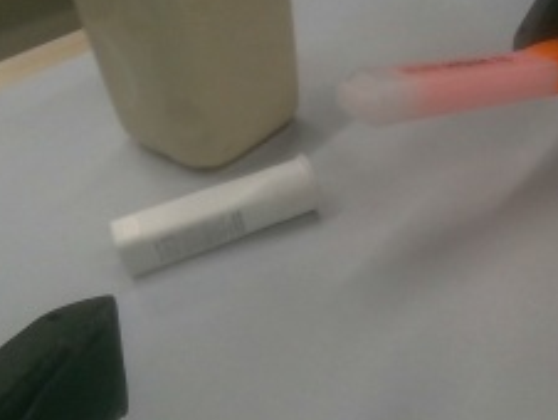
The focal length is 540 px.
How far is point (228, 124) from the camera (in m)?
0.256
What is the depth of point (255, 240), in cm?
23.7
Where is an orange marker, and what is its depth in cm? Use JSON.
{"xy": [386, 95], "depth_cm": 17.3}
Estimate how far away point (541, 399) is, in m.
0.176
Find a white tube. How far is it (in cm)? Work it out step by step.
Position in the image: (191, 226)
Endpoints: (120, 250), (314, 179)
Apparent size = √((314 - 120)² + (250 - 179)²) = 207 px
Actual size ≈ 8.6 cm
Distance = focal length × actual size / apparent size = 540 × 8.6 / 207 = 22.4 cm
